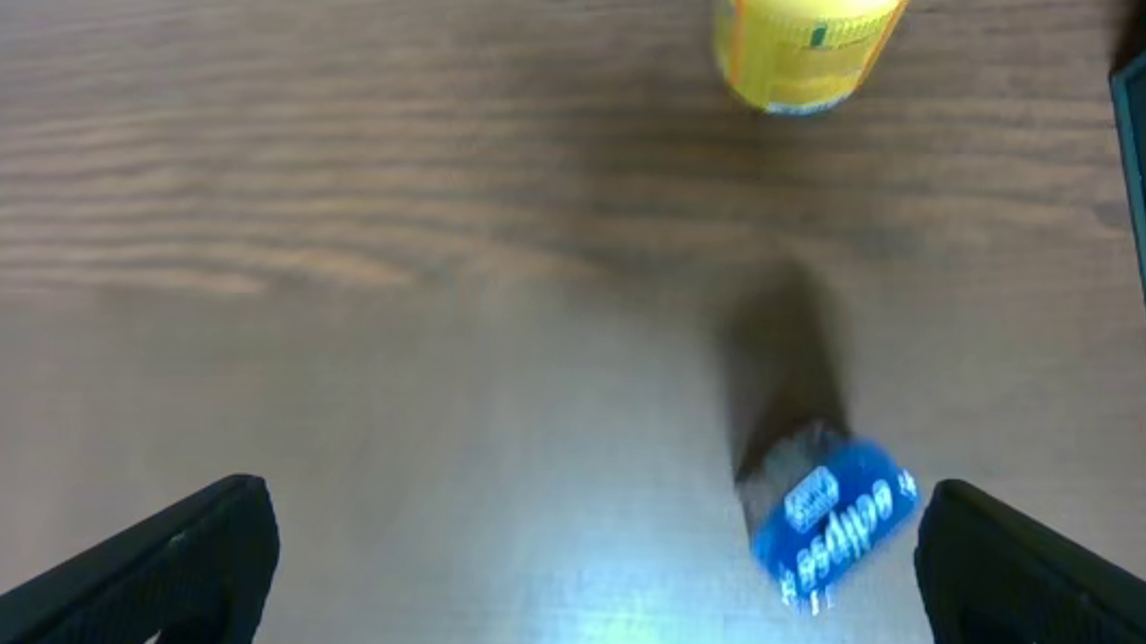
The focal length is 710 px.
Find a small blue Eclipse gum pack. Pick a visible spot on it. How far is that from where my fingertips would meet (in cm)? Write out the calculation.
Where the fingertips would meet: pixel (582, 516), depth: about 9.5 cm
Small blue Eclipse gum pack: pixel (828, 495), depth: about 16.2 cm
Ahead = object depth - fingertip depth = 16.2 - 9.5 = 6.7 cm
Right of the fingertips: about 5.6 cm
Down from the fingertips: about 1.9 cm
Total distance = sqrt(ahead^2 + right^2 + down^2) = sqrt(6.7^2 + 5.6^2 + 1.9^2) = 8.9 cm
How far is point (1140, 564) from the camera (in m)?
0.218
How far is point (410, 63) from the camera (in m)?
0.281
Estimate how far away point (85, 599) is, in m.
0.064
